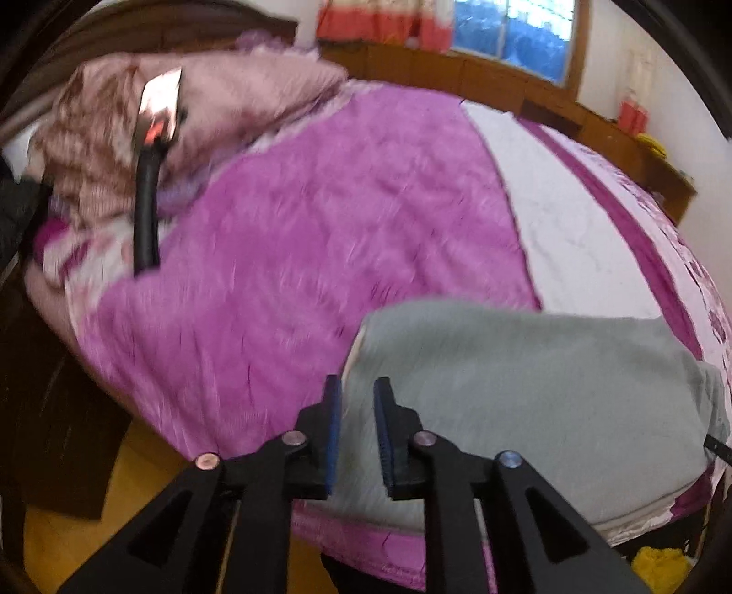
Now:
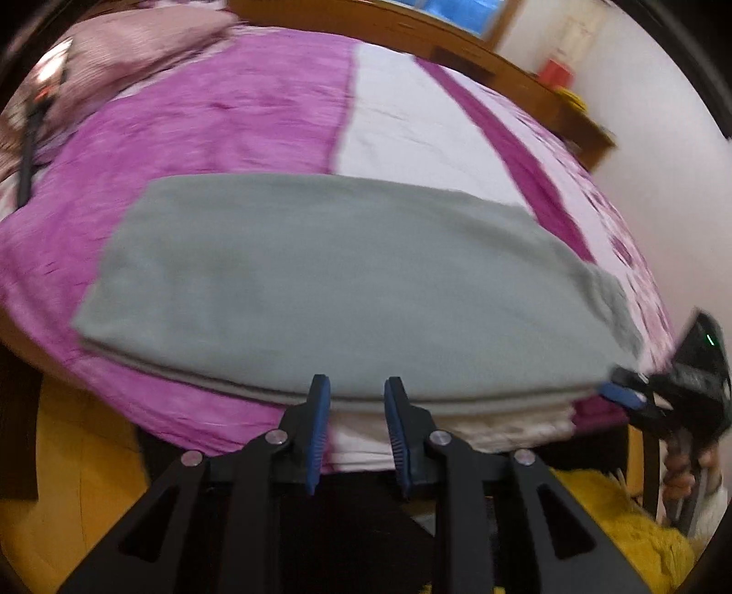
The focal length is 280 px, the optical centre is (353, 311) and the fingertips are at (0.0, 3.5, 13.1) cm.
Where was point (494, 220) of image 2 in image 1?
[649, 341]
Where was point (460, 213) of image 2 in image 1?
[630, 341]
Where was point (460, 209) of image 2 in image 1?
[630, 337]
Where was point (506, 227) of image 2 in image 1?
[655, 346]
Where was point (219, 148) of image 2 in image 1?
[426, 258]
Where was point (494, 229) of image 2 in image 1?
[648, 351]
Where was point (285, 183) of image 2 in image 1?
[522, 327]
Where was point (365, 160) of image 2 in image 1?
[552, 278]
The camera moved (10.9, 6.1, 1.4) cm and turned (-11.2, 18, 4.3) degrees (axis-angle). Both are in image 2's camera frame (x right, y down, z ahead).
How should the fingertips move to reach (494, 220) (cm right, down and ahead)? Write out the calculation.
Same point in image 1: (649, 341)
Lens distortion: too large to triangulate
Depth ~ 24.9 cm
Right of the camera ~ 14.4 cm
Down from the camera ~ -9.3 cm
Offset = (right, down, depth) - fingertips = (14.4, -9.3, 24.9) - (0.0, 3.5, 13.1) = (14.4, -12.8, 11.8) cm
Would the fingertips close on that exact spot? no
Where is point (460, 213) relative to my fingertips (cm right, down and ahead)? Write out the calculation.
Same point in image 1: (630, 341)
Lens distortion: too large to triangulate
Depth ~ 23.8 cm
Right of the camera ~ 10.0 cm
Down from the camera ~ -9.3 cm
Offset = (right, down, depth) - fingertips = (10.0, -9.3, 23.8) - (0.0, 3.5, 13.1) = (10.0, -12.8, 10.7) cm
Would the fingertips close on that exact spot? no
